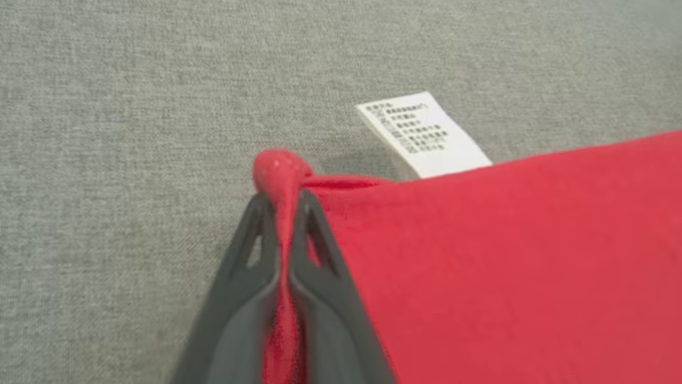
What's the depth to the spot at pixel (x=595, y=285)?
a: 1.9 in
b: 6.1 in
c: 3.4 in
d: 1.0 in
b
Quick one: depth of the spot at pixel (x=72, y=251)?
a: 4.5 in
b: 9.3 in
a
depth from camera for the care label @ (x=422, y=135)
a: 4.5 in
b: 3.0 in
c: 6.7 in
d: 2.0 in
c
